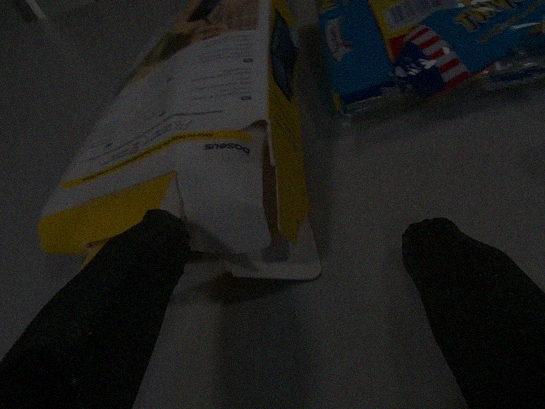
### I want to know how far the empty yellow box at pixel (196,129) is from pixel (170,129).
0.011 m.

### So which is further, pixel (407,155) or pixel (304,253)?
Pixel (407,155).

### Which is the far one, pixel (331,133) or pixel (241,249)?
Pixel (331,133).

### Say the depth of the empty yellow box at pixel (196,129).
0.112 m.

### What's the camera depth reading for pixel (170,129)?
0.117 m.

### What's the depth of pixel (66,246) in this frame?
0.123 m.

